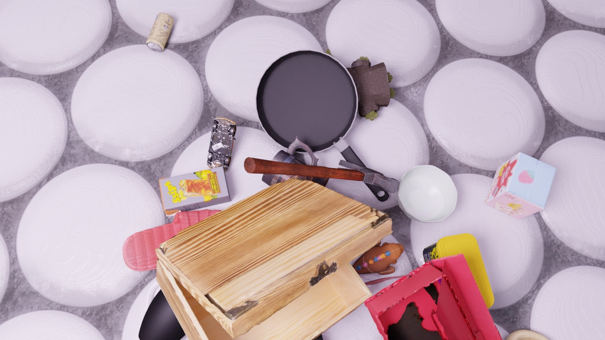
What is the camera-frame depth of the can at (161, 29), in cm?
95.7
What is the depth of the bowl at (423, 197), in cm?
86.1
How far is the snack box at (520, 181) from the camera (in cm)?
86.2
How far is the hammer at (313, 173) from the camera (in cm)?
75.3
